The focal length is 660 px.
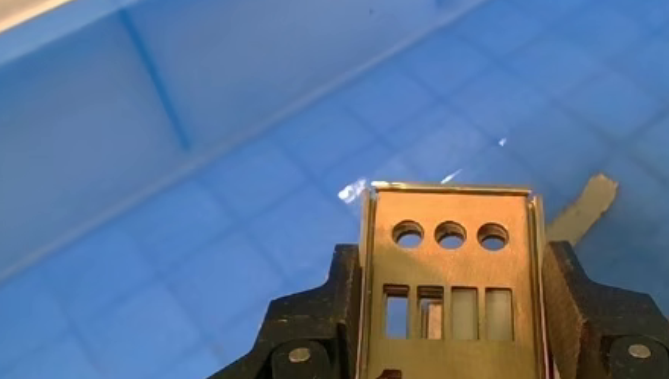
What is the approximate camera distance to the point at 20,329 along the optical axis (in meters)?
0.222

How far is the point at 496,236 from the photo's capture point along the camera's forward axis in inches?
6.78

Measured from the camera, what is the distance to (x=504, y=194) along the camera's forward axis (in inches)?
6.83

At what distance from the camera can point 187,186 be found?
9.81 inches

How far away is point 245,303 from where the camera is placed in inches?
8.50

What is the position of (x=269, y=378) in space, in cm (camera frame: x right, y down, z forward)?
(-1.1, 3.4, 11.8)

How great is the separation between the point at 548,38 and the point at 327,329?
0.195m

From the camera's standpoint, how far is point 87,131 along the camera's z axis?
222 mm

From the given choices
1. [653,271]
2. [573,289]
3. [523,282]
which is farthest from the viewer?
[653,271]

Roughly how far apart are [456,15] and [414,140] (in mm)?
71

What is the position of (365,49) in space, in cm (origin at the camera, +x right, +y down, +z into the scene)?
(1.3, -5.5, 26.9)

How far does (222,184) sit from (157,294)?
0.047 meters

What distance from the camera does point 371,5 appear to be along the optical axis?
0.844 ft

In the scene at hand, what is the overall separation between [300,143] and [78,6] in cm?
8.7

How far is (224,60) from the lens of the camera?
0.768 ft

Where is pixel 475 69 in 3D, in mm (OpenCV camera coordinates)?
(57, -48, 267)

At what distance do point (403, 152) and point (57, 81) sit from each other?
115 mm

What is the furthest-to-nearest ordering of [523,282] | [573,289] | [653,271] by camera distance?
1. [653,271]
2. [523,282]
3. [573,289]

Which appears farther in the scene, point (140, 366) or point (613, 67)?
point (613, 67)

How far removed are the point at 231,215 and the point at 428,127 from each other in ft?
0.261

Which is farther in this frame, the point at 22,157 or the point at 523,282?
the point at 22,157

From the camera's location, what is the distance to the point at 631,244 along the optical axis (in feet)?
0.686
